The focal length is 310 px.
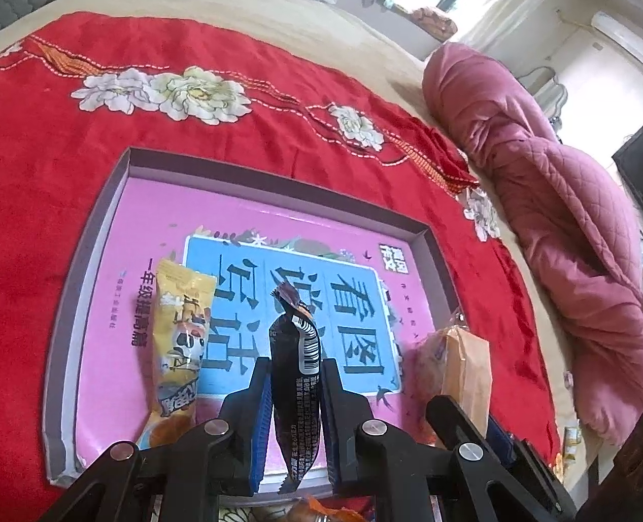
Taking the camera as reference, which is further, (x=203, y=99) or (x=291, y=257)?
(x=203, y=99)

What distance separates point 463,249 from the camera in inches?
15.95

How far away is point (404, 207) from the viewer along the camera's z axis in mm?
379

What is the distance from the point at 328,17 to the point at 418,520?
139.5 cm

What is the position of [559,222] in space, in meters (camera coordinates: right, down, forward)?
(0.552, -0.100, 0.568)

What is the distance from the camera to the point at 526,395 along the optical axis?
1.044 feet

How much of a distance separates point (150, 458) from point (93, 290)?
0.140 metres

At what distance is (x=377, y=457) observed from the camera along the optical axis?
0.066 m

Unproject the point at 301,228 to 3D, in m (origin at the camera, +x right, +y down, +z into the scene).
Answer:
(-0.017, -0.029, 0.270)

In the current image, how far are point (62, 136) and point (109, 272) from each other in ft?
0.503

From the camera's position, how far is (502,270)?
1.552 ft

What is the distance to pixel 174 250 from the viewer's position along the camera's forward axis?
19.9 centimetres

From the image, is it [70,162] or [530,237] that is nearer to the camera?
[70,162]

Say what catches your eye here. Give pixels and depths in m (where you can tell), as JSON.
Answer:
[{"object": "yellow snack packet", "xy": [176, 345], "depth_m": 0.139}, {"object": "dark chocolate bar", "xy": [297, 386], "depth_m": 0.102}, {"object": "shallow pink box lid", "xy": [98, 244], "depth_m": 0.163}, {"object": "red floral cloth", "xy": [1, 203]}]

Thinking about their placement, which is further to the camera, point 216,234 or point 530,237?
point 530,237

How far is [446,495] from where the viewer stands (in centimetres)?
5.6

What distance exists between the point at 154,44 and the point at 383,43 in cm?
116.0

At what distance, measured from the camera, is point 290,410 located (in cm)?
10.3
